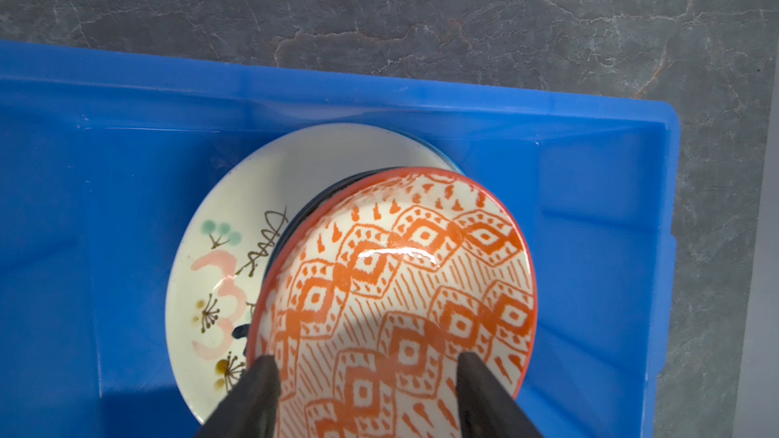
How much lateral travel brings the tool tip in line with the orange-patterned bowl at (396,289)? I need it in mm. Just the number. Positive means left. -20
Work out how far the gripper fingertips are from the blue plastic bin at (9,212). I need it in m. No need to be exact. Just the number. 0.15
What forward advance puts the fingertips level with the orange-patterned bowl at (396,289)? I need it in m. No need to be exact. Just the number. 0.06
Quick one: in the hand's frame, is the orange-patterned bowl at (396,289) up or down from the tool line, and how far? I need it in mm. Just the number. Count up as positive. -27
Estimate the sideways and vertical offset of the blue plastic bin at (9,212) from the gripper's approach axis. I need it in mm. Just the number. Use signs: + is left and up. [144, 25]
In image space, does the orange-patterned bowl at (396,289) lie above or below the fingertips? above
